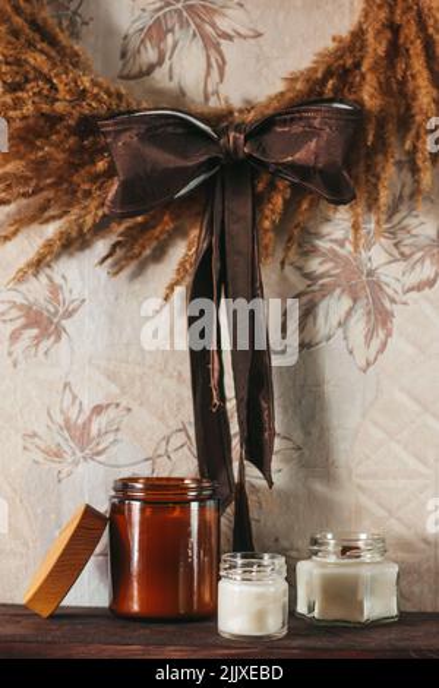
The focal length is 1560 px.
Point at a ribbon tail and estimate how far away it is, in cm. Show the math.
Location: (246, 337)
Opposite edges: (237, 164), (252, 542)
Apparent span = sqrt((252 - 237)^2 + (542 - 164)^2) = 378 px
True span: about 30.9 cm
Distance = focal length * true span / apparent span = 1560 * 30.9 / 378 = 127.5 cm
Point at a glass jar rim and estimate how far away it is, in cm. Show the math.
Location: (164, 488)
Opposite edges: (113, 488), (215, 489)
Apparent span = sqrt((215 - 113)^2 + (489 - 488)^2) = 102 px
True span: about 8.1 cm
Distance = focal length * true span / apparent span = 1560 * 8.1 / 102 = 123.9 cm
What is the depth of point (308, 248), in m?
1.305
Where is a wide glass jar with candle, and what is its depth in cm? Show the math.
Location: (164, 548)
Opposite edges: (163, 477), (166, 618)
Apparent span = sqrt((166 - 163)^2 + (618 - 477)^2) = 141 px
True span: about 11.0 cm
Distance = focal length * true span / apparent span = 1560 * 11.0 / 141 = 121.7 cm
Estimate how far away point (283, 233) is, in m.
1.307
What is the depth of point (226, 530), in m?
1.293
